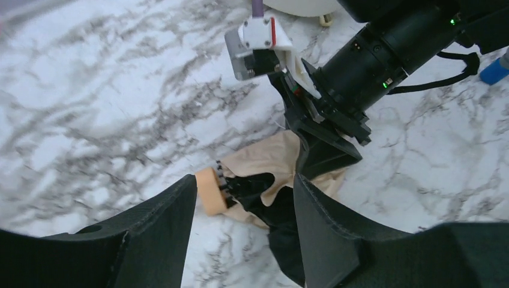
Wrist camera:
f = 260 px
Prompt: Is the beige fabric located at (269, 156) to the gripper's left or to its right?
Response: right

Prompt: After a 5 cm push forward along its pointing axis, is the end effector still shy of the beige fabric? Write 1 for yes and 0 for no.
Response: 1

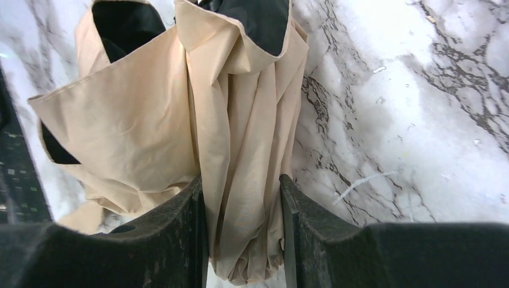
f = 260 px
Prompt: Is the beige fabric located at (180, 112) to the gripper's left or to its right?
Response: left

